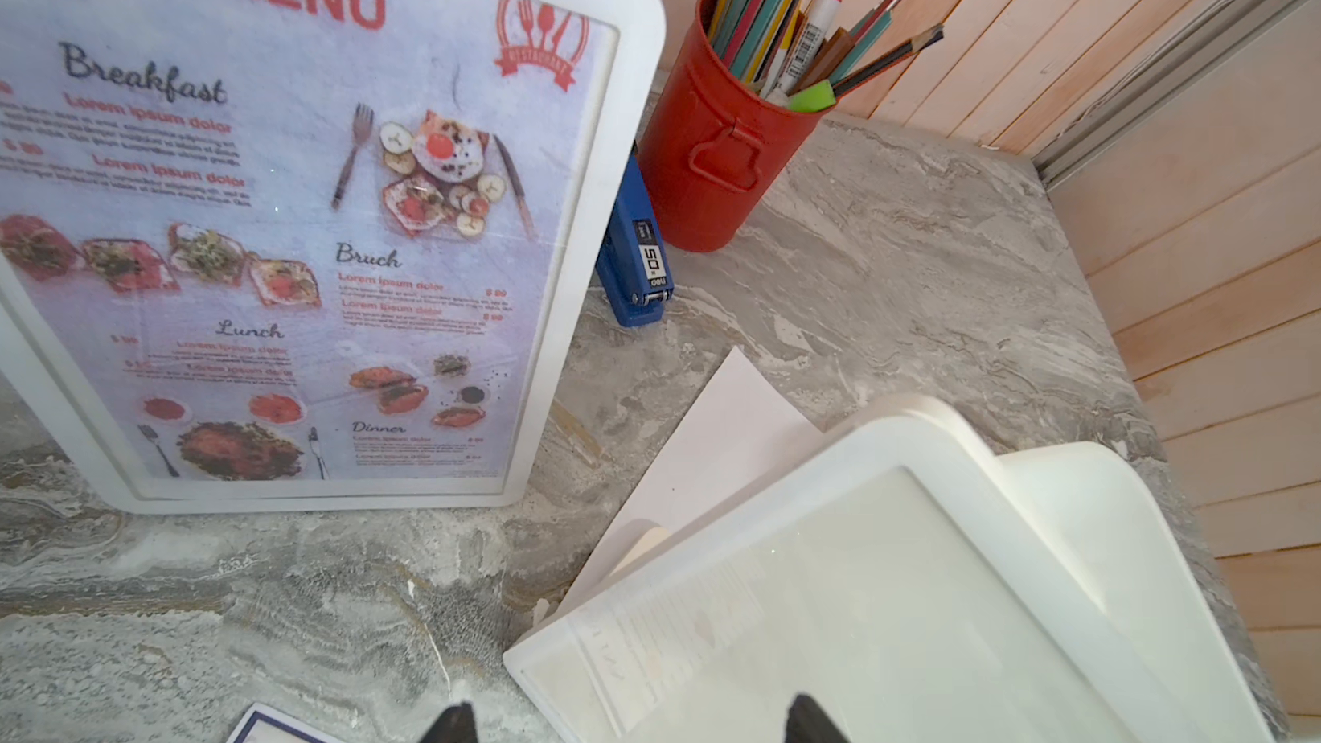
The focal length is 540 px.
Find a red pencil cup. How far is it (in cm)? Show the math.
Pixel: (720, 141)
Endpoints: (663, 91), (775, 176)
Apparent span = sqrt((775 - 663)^2 + (176 - 91)^2) = 141 px
Actual span ≈ 8.1 cm
Distance from the camera = focal length * actual span / apparent span = 540 * 8.1 / 141 = 31.0 cm
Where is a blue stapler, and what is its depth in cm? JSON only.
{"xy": [629, 265], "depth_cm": 31.7}
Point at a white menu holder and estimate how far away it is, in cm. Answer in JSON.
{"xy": [945, 587], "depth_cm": 11.2}
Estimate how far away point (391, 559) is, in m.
0.250
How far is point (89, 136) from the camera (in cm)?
11.7
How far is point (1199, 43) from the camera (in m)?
0.516
